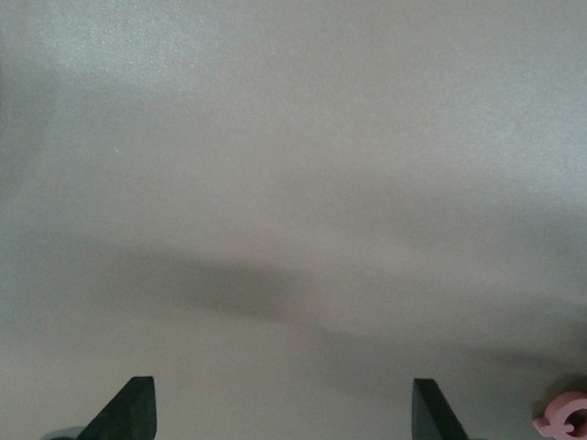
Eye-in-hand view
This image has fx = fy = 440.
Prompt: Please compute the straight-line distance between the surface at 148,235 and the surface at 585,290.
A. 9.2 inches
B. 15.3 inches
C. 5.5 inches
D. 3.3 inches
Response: A. 9.2 inches

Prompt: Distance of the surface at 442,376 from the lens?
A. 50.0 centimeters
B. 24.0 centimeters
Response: B. 24.0 centimeters

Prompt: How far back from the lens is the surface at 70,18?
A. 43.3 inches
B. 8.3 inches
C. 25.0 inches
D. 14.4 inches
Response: B. 8.3 inches

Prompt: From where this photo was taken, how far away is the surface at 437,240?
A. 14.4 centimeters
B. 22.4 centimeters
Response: B. 22.4 centimeters

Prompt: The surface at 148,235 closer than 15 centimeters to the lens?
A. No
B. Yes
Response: A. No

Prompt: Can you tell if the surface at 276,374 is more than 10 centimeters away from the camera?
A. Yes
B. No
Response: A. Yes

